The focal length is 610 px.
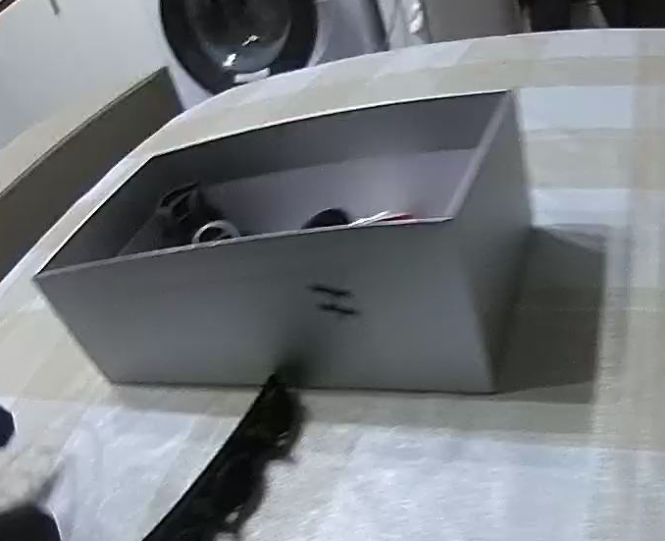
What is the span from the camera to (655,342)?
17.5cm

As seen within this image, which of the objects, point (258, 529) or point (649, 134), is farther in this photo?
point (649, 134)

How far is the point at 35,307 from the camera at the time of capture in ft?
1.26

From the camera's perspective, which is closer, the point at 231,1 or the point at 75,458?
the point at 75,458

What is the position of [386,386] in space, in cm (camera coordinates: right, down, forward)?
(1.8, 3.8, 19.7)

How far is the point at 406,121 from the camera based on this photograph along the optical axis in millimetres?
243

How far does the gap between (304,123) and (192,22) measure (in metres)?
1.42

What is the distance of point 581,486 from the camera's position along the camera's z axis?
0.14m

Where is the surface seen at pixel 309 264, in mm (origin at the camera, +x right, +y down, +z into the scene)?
(-7, -2, 177)

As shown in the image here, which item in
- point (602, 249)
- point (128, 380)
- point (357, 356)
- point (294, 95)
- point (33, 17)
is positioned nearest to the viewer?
point (357, 356)

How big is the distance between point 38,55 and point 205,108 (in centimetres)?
161.5

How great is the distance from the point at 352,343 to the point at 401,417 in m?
0.03

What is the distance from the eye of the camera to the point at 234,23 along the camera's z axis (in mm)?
1518

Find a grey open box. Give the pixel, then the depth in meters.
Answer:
(302, 295), 0.185 meters

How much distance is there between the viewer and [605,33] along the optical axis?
47.0cm

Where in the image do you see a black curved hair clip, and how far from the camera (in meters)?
(223, 509), 0.178 meters

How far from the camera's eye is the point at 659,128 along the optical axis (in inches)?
11.69

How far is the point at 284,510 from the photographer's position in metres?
0.17

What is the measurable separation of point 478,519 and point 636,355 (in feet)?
0.25
